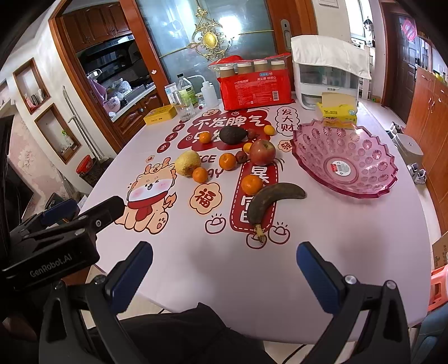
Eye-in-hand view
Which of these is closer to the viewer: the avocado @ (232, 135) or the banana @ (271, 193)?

It's the banana.

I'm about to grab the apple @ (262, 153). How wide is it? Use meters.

I'd say 0.062 meters.

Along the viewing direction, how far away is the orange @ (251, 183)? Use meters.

The orange @ (251, 183) sits about 0.357 meters away.

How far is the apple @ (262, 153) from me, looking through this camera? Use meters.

Maybe 0.387 meters.

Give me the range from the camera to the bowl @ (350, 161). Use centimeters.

About 35.7 centimeters.

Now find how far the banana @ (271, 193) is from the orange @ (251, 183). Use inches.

Around 1.9 inches.

